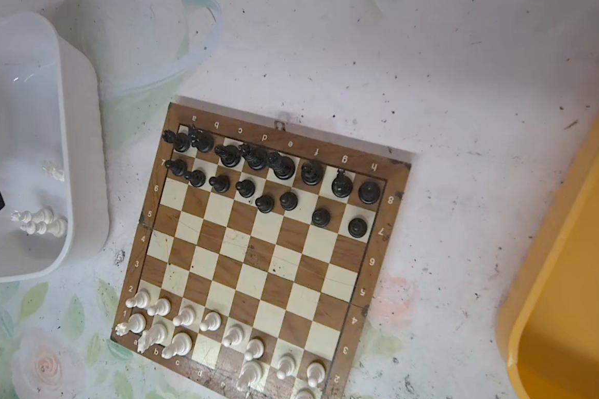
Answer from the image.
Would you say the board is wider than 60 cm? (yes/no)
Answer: no
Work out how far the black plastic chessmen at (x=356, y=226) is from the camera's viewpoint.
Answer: 29.4 cm
